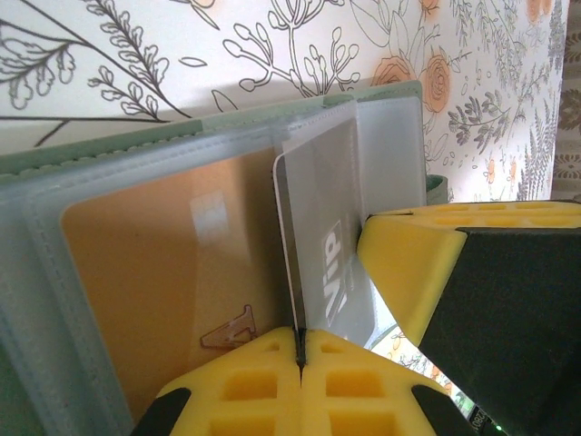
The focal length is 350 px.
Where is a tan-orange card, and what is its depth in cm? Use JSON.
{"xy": [178, 258], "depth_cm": 6.9}
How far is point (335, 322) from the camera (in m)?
0.109
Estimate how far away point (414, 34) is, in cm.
14.7
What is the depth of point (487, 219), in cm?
10.1
